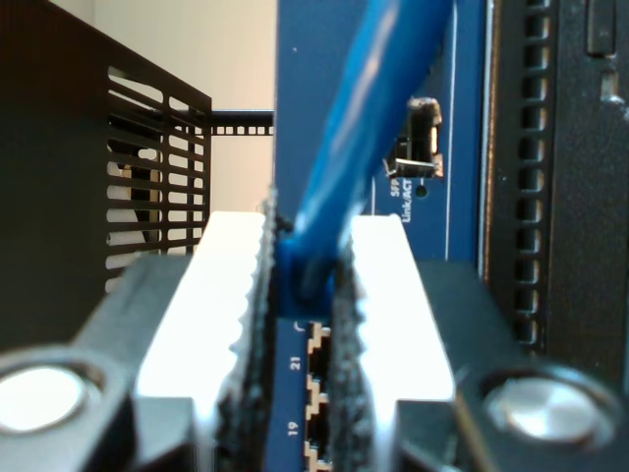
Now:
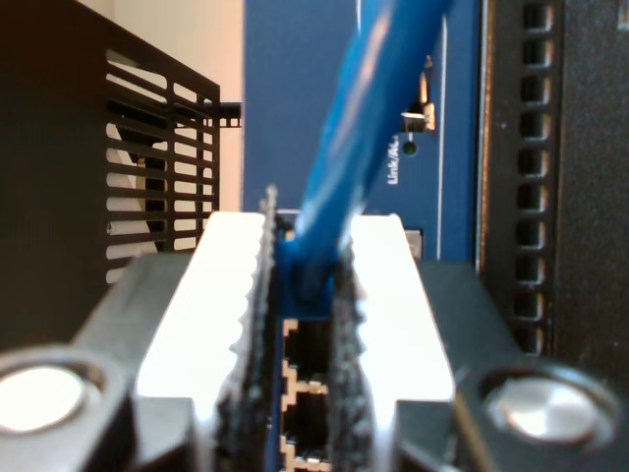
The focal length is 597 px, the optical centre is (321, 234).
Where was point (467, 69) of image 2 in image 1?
[471, 124]
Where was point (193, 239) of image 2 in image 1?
[184, 248]
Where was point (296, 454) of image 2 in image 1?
[318, 458]
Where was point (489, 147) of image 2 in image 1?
[492, 196]
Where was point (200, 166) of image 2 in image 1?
[190, 177]
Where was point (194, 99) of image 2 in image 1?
[186, 111]
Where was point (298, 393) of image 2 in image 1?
[320, 404]
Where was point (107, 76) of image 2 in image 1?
[109, 92]
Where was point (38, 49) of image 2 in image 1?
[47, 69]
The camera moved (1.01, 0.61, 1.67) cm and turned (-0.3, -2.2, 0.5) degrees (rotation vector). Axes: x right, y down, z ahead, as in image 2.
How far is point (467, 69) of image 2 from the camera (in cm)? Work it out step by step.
Match in image 1: (471, 124)
Lens distortion: small
With the camera's turn undone = (471, 124) rotated by (0.3, 2.2, -0.5) degrees = (495, 118)
Parallax in y = 118 - 69 = 49 px
Pixels from centre = 118 - 234 = -116 px
Depth = (focal length * move down - pixels from centre * move ahead) / parallax = (597 * 0.61 - (-116) * 1.67) / 49 = (364.17 - (-193.72)) / 49 = 557.89 / 49 = 11.4 cm
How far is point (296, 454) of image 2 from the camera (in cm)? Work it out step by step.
Match in image 1: (318, 458)
Lens distortion: small
With the camera's turn undone = (318, 458) rotated by (0.3, 2.2, -0.5) degrees = (343, 454)
Parallax in x = 343 - 296 = 47 px
Pixels from centre = 343 - 321 = 22 px
Depth = (focal length * move right - pixels from centre * move ahead) / parallax = (597 * 1.01 - 22 * 1.67) / 47 = (602.97 - 36.74) / 47 = 566.23 / 47 = 12.0 cm
